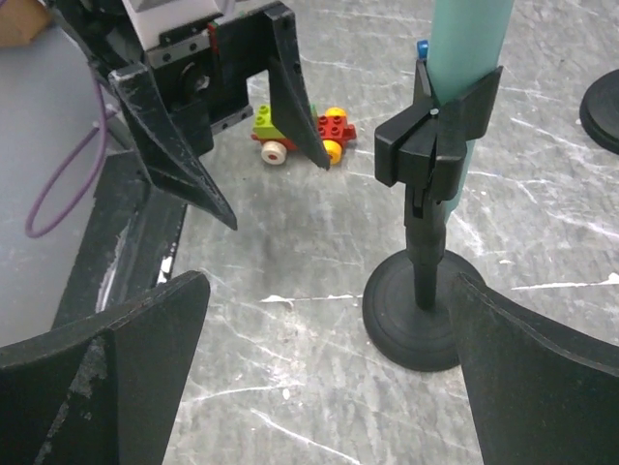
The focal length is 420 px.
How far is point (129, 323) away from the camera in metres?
0.100

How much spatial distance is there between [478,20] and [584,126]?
1.048 feet

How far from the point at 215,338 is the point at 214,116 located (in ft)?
0.659

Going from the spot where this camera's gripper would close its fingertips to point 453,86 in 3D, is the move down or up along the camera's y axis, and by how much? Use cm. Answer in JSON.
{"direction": "up", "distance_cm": 8.7}

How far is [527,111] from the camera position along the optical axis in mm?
437

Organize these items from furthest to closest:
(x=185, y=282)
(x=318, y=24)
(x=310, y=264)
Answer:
(x=318, y=24) > (x=310, y=264) > (x=185, y=282)

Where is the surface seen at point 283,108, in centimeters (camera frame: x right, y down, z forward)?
(-2.1, -10.2, 34.8)

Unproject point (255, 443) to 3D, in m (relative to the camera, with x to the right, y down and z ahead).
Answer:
(-0.043, 0.172, 0.346)

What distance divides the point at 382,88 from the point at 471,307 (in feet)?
1.429

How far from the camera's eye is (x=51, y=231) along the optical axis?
1.687ft

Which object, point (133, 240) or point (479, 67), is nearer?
point (479, 67)

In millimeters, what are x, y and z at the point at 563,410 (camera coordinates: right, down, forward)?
(44, 31, 69)

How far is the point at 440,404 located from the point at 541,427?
272 millimetres

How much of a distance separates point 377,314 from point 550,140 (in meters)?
0.257

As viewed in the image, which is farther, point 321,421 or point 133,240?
point 133,240

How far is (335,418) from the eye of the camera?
33.9 centimetres

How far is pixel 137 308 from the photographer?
0.356ft

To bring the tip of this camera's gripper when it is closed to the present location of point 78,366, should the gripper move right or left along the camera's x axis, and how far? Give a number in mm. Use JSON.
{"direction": "left", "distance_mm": 48}

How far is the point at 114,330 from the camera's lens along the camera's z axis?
0.310 ft

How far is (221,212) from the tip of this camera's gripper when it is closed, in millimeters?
171

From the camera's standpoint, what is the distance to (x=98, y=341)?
8.8cm

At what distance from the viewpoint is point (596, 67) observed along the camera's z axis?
1.456 ft

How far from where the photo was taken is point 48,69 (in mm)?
696

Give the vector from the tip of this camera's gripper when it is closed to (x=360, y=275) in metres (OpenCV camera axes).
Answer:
(0.043, 0.023, 0.245)

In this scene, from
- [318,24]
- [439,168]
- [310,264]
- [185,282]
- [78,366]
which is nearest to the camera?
[78,366]

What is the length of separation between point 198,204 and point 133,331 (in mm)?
225

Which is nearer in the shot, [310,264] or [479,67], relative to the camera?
[479,67]
